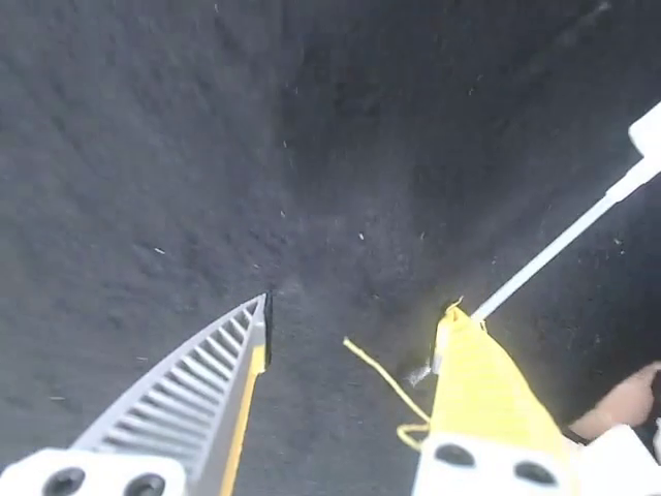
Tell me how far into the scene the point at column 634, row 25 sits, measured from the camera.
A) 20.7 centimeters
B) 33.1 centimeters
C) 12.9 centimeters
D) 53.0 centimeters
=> C
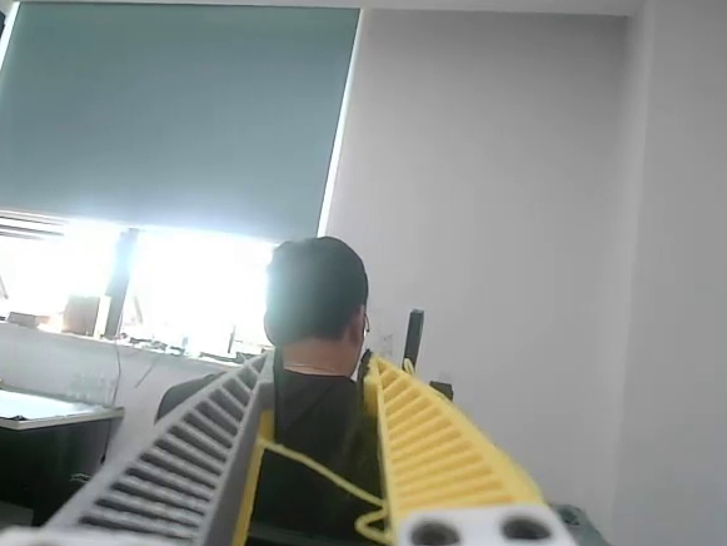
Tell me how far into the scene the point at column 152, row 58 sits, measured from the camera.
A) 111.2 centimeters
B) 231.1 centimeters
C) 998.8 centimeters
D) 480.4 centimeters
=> B
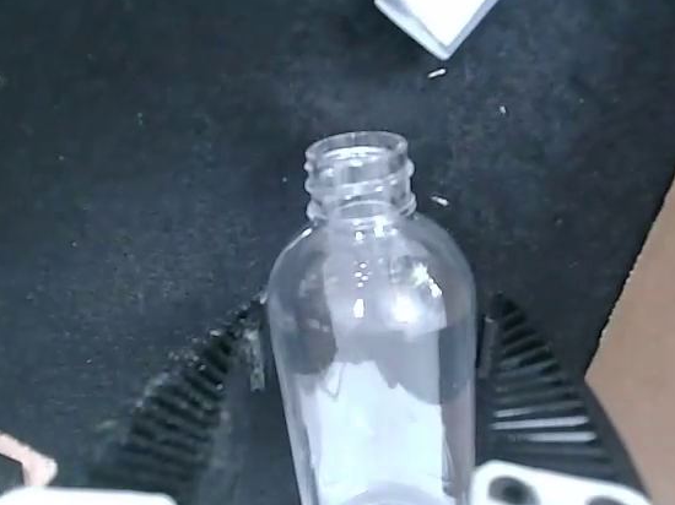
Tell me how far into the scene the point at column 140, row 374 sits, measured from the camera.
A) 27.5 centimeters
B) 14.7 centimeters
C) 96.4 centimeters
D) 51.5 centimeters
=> B
